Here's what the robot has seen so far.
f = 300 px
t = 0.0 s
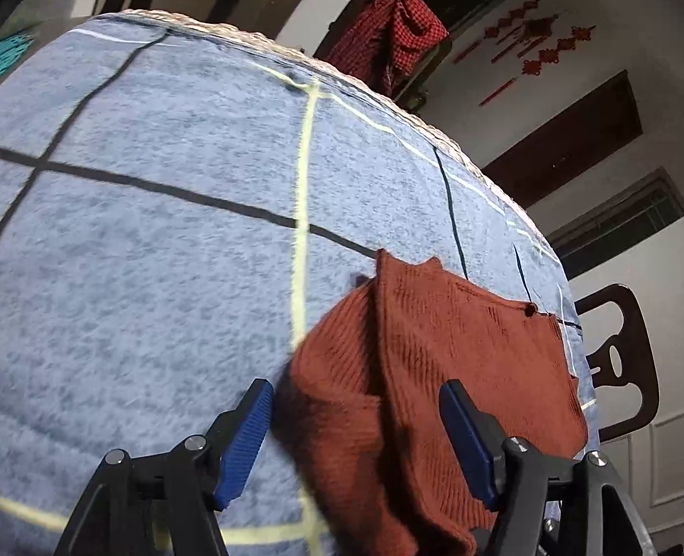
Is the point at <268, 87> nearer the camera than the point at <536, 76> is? yes
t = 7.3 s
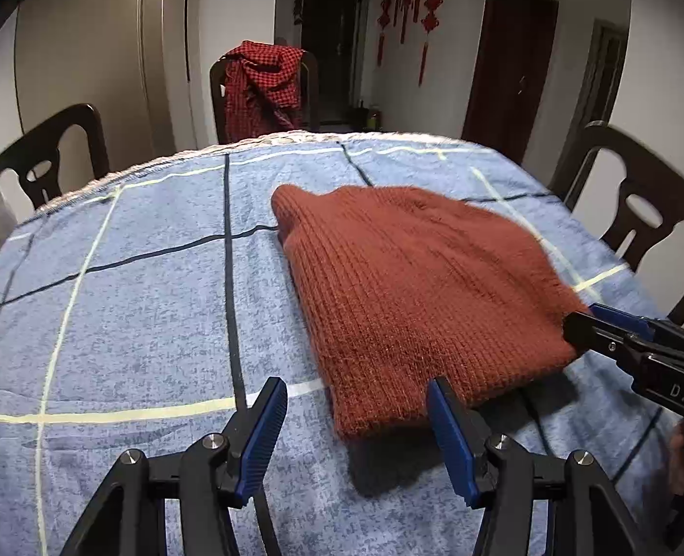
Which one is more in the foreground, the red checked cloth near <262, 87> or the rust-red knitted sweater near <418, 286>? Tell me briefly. Should be the rust-red knitted sweater.
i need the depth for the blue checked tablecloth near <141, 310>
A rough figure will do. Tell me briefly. I'd estimate 19 centimeters.
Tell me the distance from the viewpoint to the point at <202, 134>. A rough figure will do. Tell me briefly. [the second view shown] It's roughly 117 centimeters from the lens.
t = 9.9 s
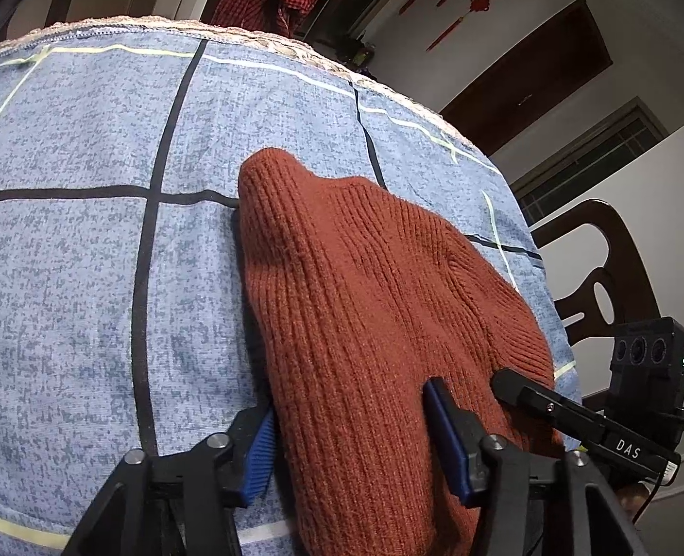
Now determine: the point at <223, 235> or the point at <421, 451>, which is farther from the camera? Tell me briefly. The point at <223, 235> is further.
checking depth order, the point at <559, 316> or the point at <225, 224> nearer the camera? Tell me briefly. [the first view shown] The point at <225, 224>, I think.
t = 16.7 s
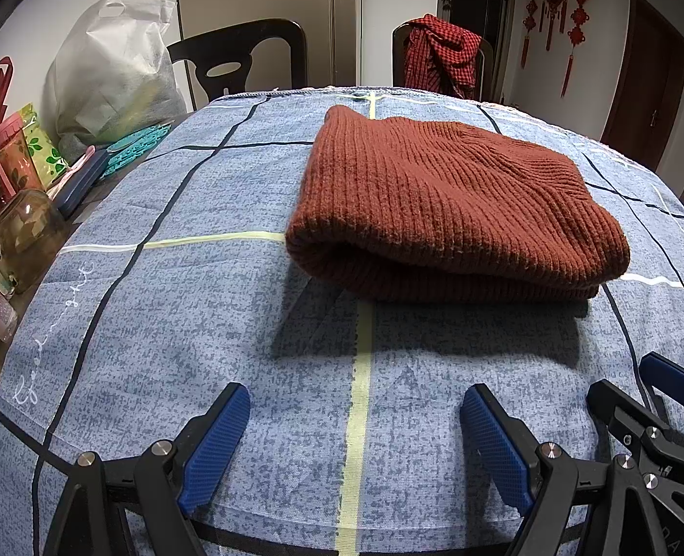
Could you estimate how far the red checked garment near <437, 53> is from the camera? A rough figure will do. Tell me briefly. The depth is 80 centimeters.
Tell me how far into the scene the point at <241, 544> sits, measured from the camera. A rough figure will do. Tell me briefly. I'd estimate 7 centimeters.
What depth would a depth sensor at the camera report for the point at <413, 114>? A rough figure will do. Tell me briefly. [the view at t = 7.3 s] That's 241 centimeters.
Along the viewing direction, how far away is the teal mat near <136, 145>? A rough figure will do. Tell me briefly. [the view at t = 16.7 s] 37 centimeters from the camera.
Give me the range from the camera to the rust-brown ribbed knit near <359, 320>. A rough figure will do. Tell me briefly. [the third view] The depth is 10 centimeters.
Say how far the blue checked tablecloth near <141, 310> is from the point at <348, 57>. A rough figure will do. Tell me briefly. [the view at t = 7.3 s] Approximately 386 centimeters.
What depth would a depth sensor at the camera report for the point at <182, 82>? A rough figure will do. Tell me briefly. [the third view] Maybe 16 centimeters.
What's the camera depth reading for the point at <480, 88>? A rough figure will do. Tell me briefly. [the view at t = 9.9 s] Close to 177 centimeters.
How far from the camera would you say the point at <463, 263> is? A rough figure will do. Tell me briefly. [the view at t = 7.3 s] Around 18 centimeters.
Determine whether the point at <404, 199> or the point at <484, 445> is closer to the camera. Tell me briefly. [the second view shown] The point at <484, 445> is closer.
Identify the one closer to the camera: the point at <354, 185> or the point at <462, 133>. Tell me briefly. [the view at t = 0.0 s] The point at <354, 185> is closer to the camera.
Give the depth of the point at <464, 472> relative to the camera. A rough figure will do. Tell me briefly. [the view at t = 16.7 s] The camera is 9 centimeters from the point at <464, 472>.
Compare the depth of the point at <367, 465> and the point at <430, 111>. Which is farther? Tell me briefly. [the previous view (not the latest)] It's the point at <430, 111>.
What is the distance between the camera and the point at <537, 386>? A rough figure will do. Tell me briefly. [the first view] About 23 centimeters.
